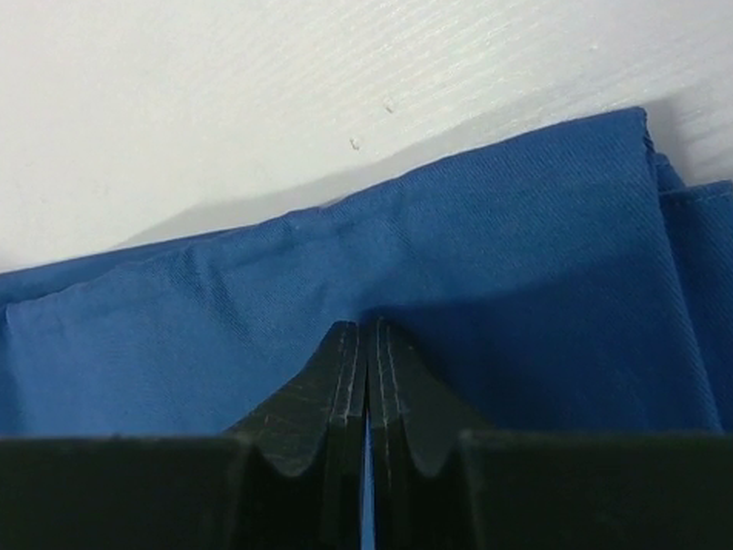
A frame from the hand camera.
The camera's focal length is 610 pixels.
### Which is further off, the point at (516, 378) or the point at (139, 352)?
the point at (139, 352)

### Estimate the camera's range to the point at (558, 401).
12.2 cm

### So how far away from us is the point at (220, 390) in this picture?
17.5 cm

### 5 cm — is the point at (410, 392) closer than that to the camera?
no

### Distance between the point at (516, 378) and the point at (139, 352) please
12.1 cm

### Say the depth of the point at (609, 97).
11.3 cm

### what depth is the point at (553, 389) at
12.2 cm

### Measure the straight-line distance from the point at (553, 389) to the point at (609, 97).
5.8 cm

